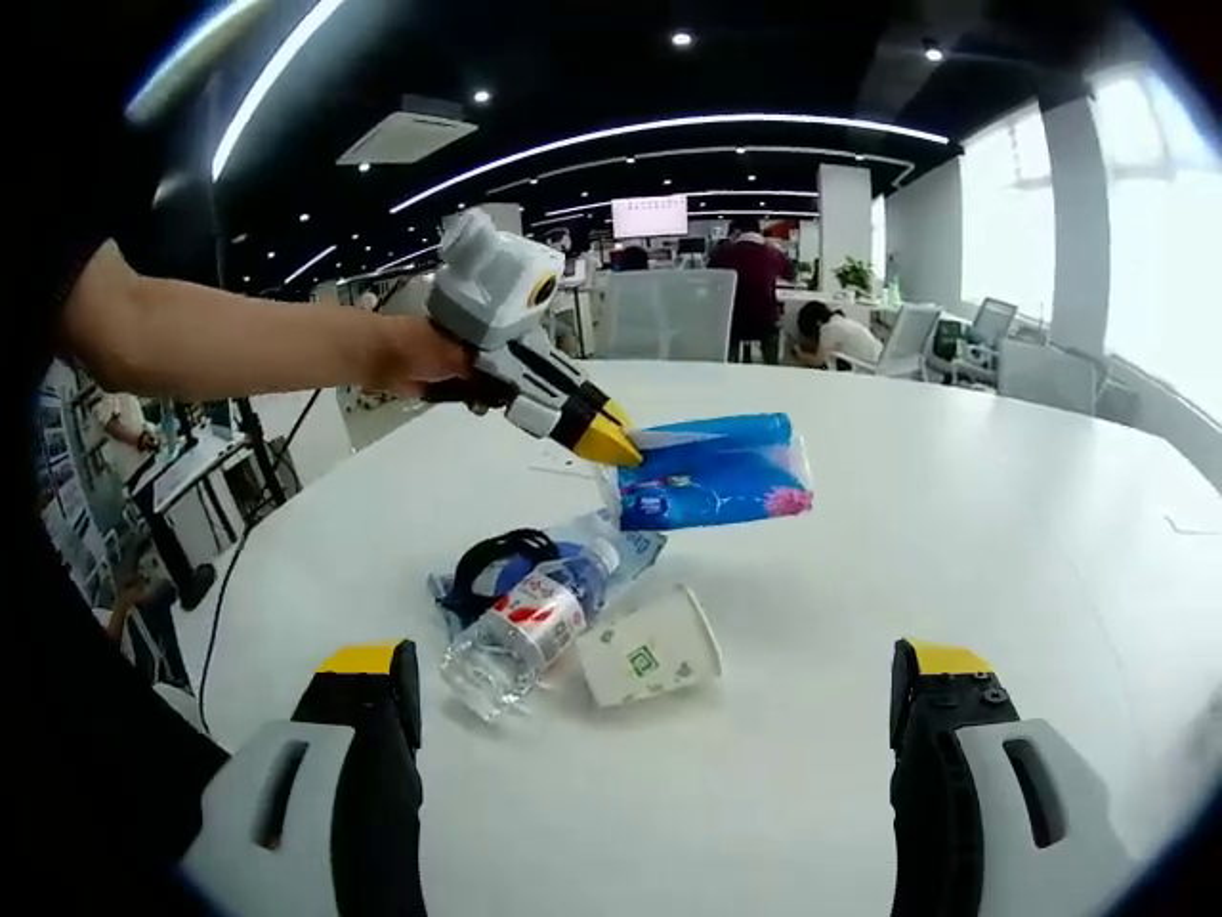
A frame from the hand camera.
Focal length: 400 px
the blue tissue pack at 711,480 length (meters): 0.140
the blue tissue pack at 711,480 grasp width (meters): 0.075
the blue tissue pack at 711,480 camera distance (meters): 0.278
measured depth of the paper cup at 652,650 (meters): 0.237
